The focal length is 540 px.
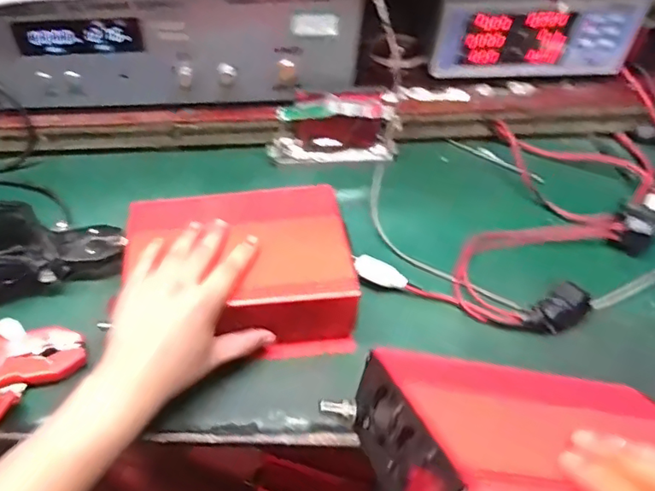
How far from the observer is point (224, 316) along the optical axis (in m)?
0.447

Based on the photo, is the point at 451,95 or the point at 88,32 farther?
the point at 451,95

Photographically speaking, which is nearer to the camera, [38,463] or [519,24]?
[38,463]

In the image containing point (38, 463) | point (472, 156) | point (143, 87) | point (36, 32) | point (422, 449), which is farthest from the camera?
point (472, 156)

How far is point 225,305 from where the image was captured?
446 mm

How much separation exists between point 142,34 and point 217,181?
187 mm

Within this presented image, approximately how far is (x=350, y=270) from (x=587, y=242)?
27.4cm

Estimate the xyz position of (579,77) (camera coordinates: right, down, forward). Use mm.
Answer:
(291, -199, 708)

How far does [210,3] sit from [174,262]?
29.5 centimetres

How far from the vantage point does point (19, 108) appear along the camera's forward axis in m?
0.609

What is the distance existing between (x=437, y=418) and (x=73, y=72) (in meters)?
0.542

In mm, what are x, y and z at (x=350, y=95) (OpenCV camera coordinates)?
(22, -172, 640)

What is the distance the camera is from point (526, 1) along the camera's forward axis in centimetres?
62.1

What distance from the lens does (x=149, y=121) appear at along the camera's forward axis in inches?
25.55

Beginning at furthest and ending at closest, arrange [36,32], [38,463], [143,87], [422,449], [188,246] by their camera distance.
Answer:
[143,87], [36,32], [188,246], [38,463], [422,449]

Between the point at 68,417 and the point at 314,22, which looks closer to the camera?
the point at 68,417

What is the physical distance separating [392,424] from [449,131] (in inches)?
19.10

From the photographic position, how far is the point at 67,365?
45.4 centimetres

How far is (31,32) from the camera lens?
0.541 meters

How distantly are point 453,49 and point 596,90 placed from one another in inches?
7.34

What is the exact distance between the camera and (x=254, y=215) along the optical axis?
0.534 metres

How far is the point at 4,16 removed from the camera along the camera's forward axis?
512 millimetres

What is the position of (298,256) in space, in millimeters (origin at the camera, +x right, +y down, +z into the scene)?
(-29, 10, 494)
